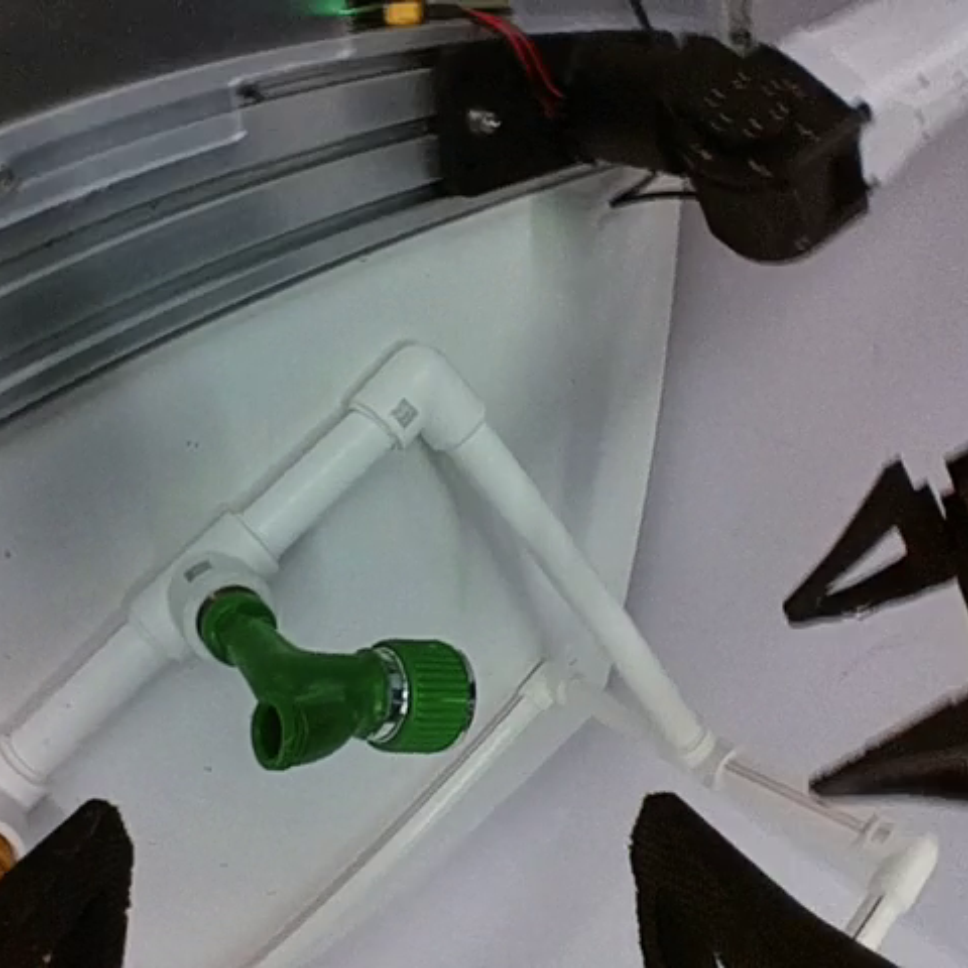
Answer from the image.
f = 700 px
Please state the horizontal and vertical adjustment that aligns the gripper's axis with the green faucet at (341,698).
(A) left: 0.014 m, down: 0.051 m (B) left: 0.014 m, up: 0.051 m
A
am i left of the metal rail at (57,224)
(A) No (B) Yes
A
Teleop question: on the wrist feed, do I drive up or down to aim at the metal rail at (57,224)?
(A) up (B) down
A
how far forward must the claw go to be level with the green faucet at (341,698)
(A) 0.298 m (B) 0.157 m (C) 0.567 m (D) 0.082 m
D
